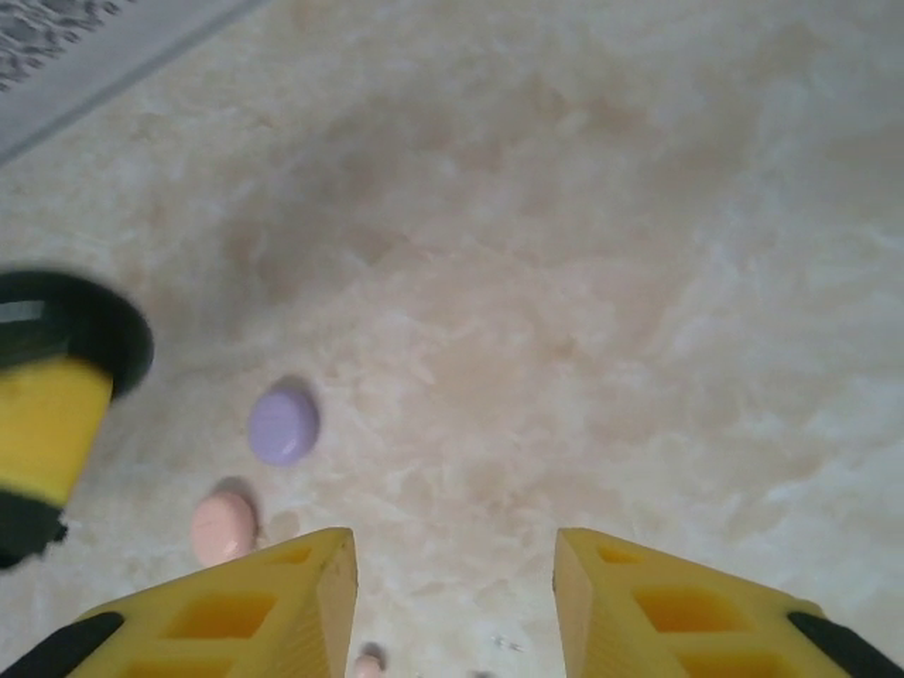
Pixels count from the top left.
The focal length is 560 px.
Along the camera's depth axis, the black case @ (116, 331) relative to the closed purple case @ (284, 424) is closer.
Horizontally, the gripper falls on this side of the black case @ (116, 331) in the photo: right
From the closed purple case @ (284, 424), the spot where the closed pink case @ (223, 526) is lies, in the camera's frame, 4 centimeters left, 7 centimeters down and 1 centimeter forward.
